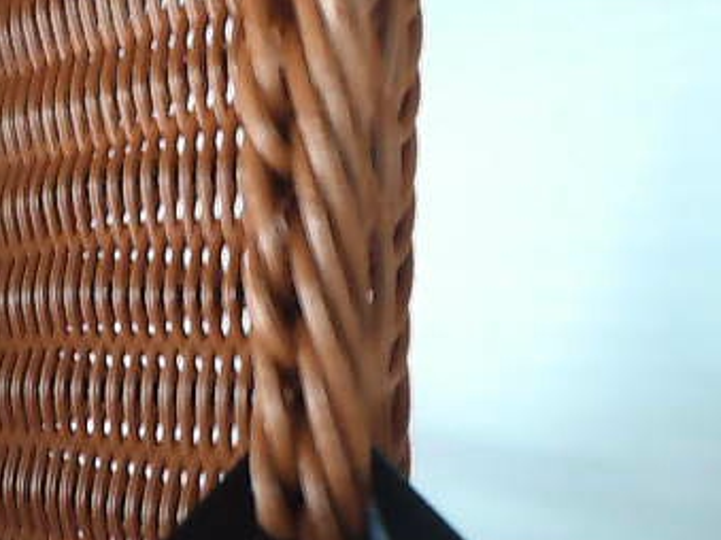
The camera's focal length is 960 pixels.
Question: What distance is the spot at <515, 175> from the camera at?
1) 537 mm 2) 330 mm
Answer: 2)

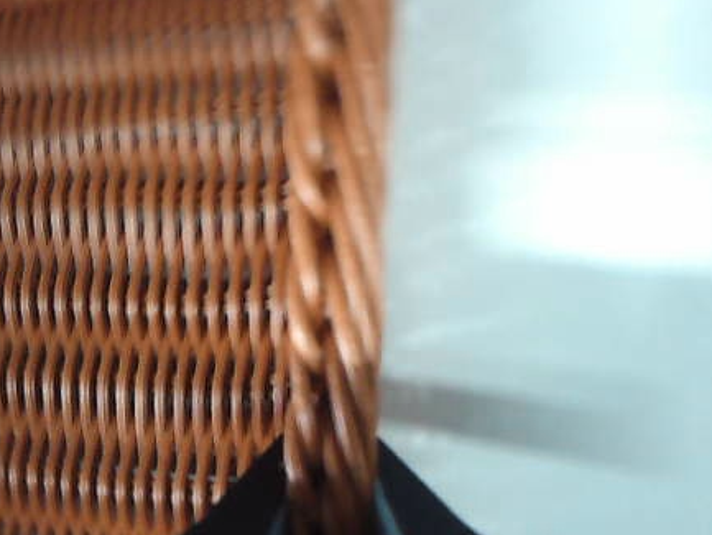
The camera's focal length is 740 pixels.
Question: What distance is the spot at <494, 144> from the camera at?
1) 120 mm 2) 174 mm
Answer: 2)

